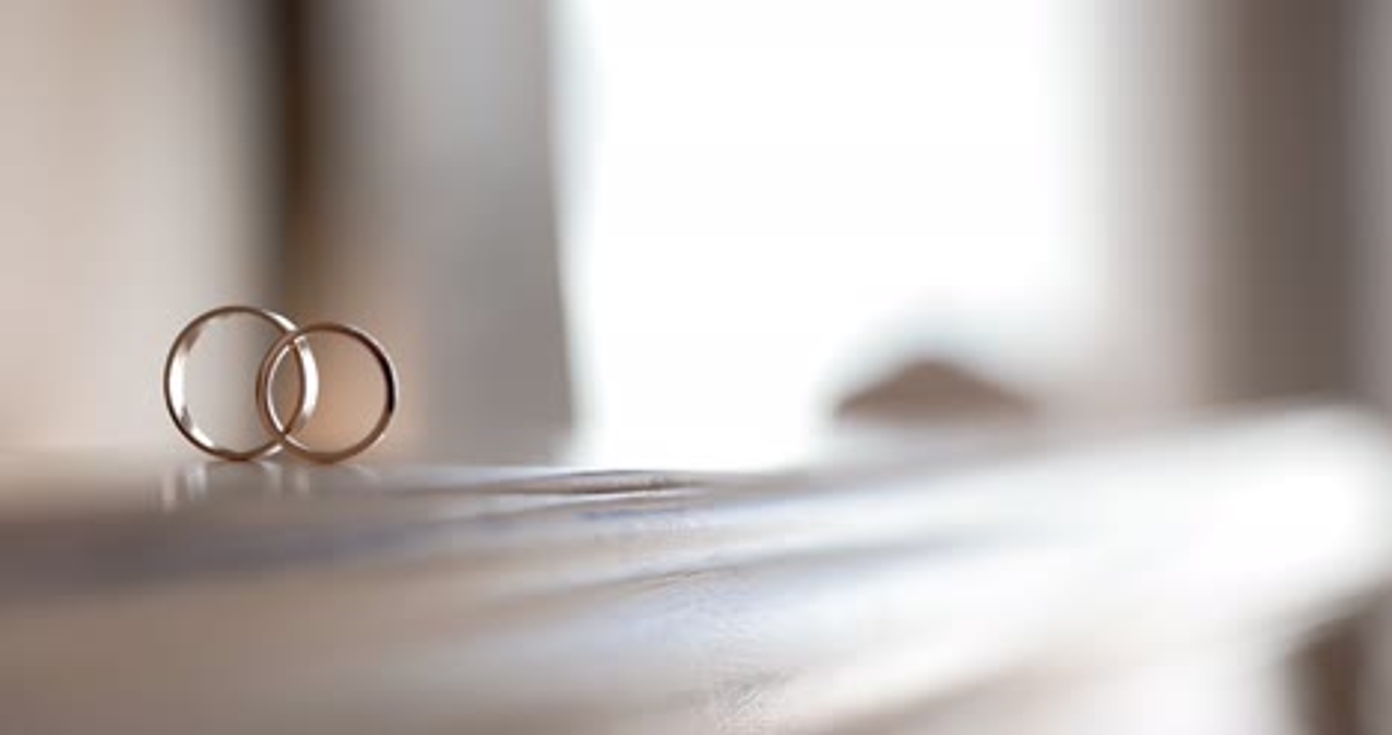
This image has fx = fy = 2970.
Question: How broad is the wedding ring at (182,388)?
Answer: 21 mm

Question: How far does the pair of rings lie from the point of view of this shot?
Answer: 400 mm

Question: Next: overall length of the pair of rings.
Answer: 31 mm

